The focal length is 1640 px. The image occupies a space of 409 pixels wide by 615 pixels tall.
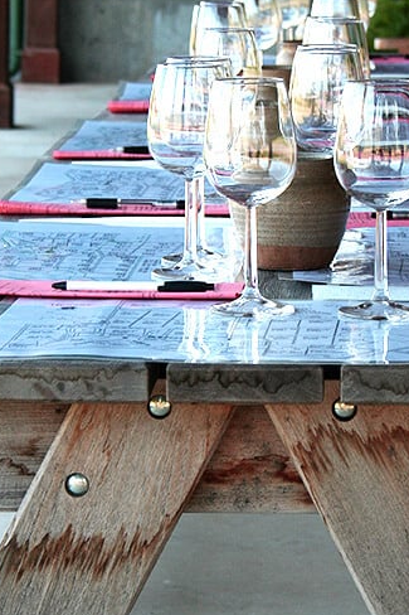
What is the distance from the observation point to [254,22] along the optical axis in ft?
11.9

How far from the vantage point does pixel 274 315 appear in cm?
183

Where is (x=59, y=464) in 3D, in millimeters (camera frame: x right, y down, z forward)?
(-155, 168, 1774)

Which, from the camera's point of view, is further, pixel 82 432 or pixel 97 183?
pixel 97 183

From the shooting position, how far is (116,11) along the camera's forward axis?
37.3 feet

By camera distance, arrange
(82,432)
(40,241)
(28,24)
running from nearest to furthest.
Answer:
(82,432)
(40,241)
(28,24)

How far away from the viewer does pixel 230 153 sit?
179cm

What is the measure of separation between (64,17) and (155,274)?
9.53 meters

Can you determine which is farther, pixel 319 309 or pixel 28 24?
pixel 28 24

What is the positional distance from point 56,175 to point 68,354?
1196 millimetres

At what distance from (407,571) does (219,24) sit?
1.46 meters

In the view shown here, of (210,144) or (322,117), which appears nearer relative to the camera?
(210,144)

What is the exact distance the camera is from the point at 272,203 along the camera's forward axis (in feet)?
6.81

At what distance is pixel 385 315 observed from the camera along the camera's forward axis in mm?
1807

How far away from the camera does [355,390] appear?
1.61 metres

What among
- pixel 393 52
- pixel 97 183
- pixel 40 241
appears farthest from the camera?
pixel 393 52

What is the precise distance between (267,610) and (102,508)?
0.96m

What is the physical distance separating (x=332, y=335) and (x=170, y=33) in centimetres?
982

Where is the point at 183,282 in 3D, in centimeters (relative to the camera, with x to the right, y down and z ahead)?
(-3, -3, 196)

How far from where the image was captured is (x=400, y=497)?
177cm

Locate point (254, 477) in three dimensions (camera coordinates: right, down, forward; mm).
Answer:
(56, 189, 1847)

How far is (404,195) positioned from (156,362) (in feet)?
1.24

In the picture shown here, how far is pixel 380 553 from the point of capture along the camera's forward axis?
1771 millimetres
